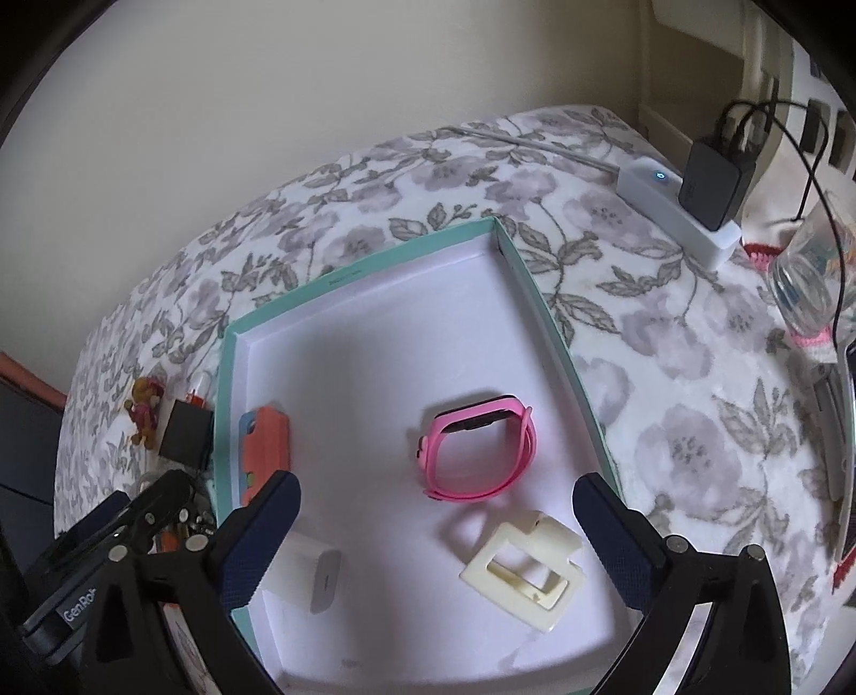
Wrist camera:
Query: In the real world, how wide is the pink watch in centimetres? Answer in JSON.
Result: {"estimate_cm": 6.0}
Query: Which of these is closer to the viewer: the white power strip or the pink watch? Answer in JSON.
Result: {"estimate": "pink watch"}
